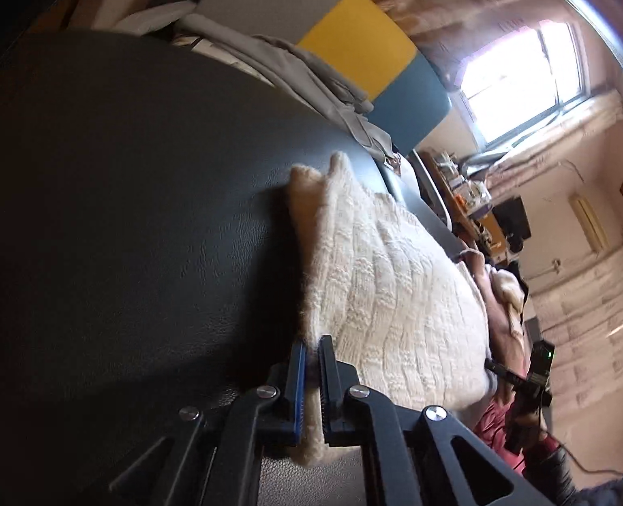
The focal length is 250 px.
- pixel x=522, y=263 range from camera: 2.312 m
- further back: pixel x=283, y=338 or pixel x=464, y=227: pixel x=464, y=227
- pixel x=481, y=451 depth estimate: 0.039 m
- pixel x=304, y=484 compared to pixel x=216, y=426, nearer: pixel x=216, y=426
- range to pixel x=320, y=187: 0.209 m
